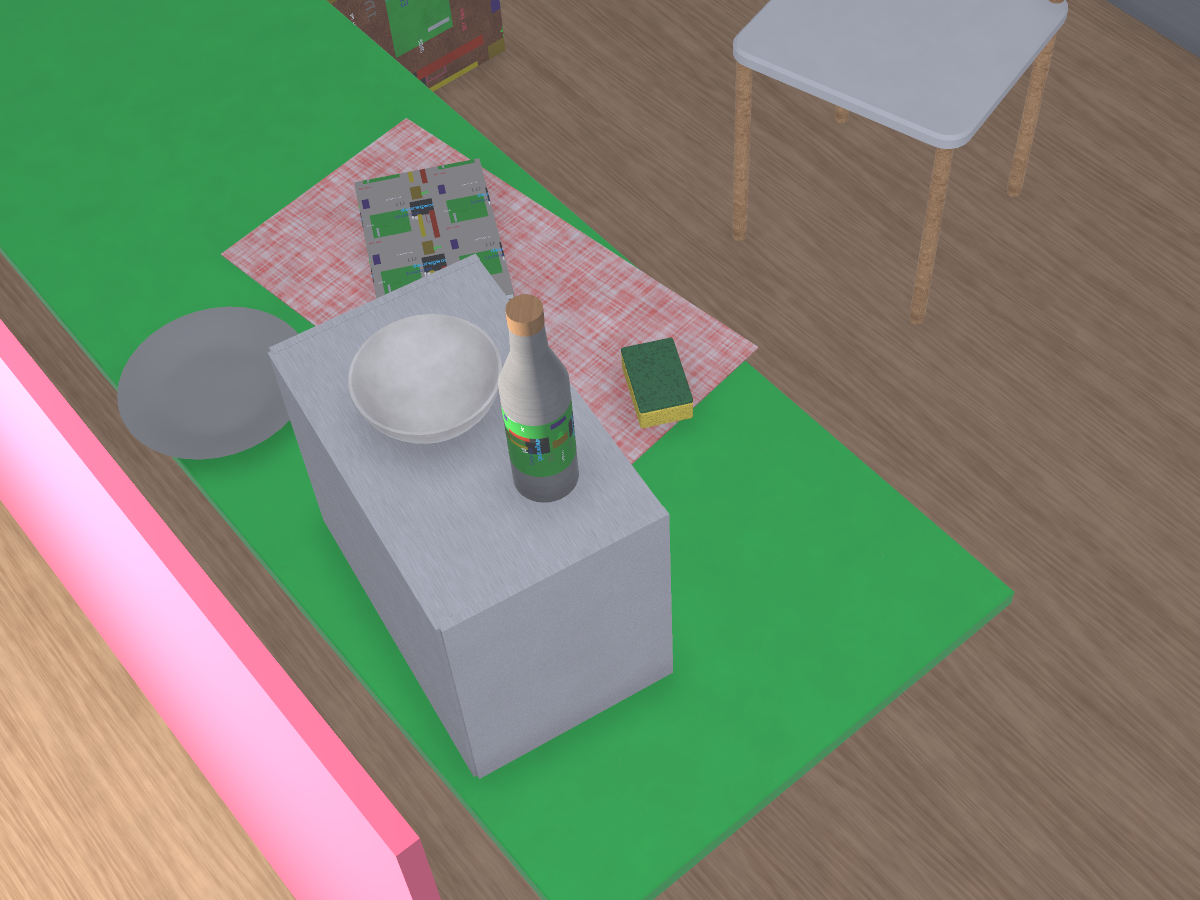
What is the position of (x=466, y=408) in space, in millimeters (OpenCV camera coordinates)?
(-125, -39, 1533)

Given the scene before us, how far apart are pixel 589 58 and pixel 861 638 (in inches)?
79.49

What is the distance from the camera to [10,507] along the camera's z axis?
2.704 metres

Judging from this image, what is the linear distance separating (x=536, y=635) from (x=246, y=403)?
0.610 meters

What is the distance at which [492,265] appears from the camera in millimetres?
2026

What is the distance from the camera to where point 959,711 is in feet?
8.263

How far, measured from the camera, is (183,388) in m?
1.948

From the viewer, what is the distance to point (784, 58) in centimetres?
272.4

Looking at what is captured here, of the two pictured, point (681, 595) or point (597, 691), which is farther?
point (681, 595)

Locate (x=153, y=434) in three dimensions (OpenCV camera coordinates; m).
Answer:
(-0.515, -0.018, 1.895)

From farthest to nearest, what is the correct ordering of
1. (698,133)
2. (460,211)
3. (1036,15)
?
(698,133) > (1036,15) > (460,211)

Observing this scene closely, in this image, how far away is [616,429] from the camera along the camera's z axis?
1884 millimetres

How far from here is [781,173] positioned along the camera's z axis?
3210 mm

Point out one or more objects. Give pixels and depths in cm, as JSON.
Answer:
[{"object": "bottle", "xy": [537, 407], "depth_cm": 135.9}, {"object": "plate", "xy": [205, 384], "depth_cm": 195.0}]

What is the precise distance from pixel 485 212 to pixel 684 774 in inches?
31.51

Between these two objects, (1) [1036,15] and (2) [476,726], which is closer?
(2) [476,726]

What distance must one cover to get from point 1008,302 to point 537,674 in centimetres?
172.3

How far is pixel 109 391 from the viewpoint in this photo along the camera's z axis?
2970mm
